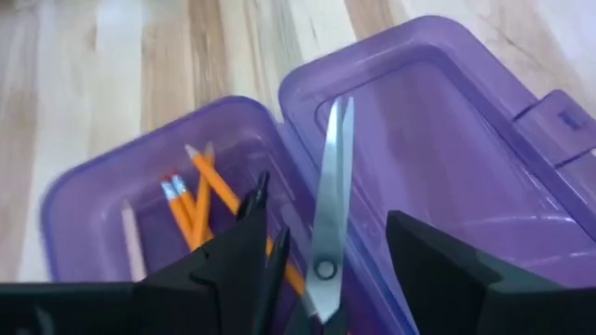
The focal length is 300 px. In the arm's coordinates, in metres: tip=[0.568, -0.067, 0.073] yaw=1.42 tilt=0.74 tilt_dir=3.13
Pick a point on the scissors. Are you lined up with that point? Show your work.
Scissors: at (321, 301)
Spot straight below the gripper: (330, 235)
Error right in the image: about -0.005 m
Error up in the image: about -0.029 m
Image right, in the arm's axes = (cos(yaw), sin(yaw)) = (cos(1.42), sin(1.42)) = (0.150, 0.989)
Image up, in the arm's axes = (-sin(yaw), cos(yaw)) = (-0.989, 0.150)
Move = error right * image right + error up * image up = -0.005 * (0.150, 0.989) + (-0.029) * (-0.989, 0.150) = (0.028, -0.009) m
Goal = tip + move = (0.568, -0.067) + (0.028, -0.009) = (0.596, -0.076) m
Distance to move = sqrt(0.028^2 + (-0.009)^2) = 0.029 m
Lined up (within 0.02 m)? 0.029 >= 0.02, so no
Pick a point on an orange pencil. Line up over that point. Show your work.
Orange pencil: at (177, 207)
Spot straight below the gripper: (330, 235)
Error right in the image: about -0.096 m
Error up in the image: about 0.023 m
Image right, in the arm's axes = (cos(yaw), sin(yaw)) = (cos(1.42), sin(1.42)) = (0.150, 0.989)
Image up, in the arm's axes = (-sin(yaw), cos(yaw)) = (-0.989, 0.150)
Move = error right * image right + error up * image up = -0.096 * (0.150, 0.989) + 0.023 * (-0.989, 0.150) = (-0.037, -0.091) m
Goal = tip + move = (0.568, -0.067) + (-0.037, -0.091) = (0.531, -0.158) m
Distance to move = sqrt((-0.037)^2 + (-0.091)^2) = 0.098 m
Already lined up (within 0.02 m)? 0.098 >= 0.02, so no
